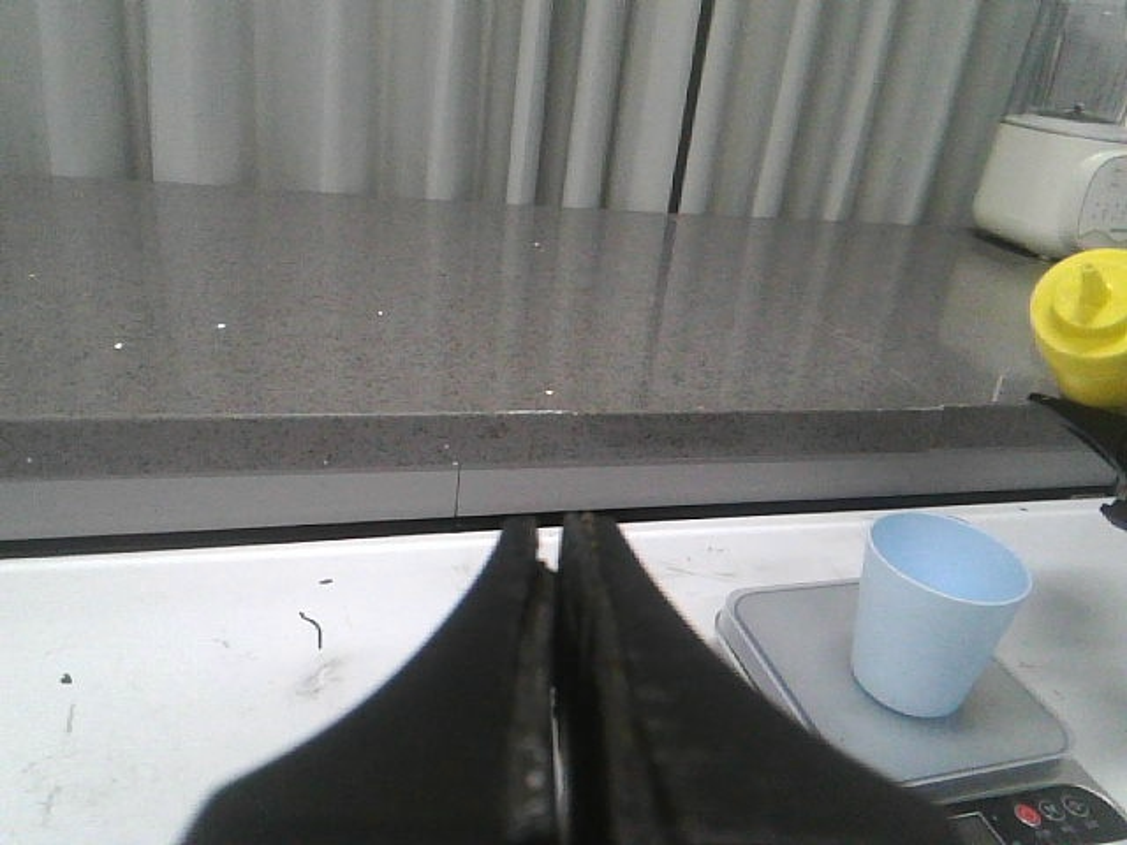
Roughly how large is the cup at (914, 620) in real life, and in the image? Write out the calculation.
Physical size ~ 10.2 cm
Endpoints: (872, 695), (970, 524)
Size in pixels = sqrt((970 - 872)**2 + (695 - 524)**2) = 197 px
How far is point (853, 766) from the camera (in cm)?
6.3
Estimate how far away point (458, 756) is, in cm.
6.3
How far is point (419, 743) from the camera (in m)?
0.07
